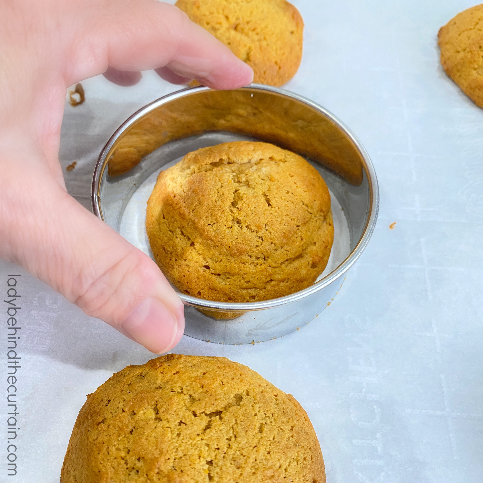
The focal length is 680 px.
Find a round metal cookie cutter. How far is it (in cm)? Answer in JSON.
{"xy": [244, 122], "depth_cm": 22.1}
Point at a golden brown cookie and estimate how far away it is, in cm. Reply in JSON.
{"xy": [240, 222], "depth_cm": 19.2}
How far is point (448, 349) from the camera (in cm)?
20.3
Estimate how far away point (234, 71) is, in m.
0.200
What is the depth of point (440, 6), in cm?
26.5
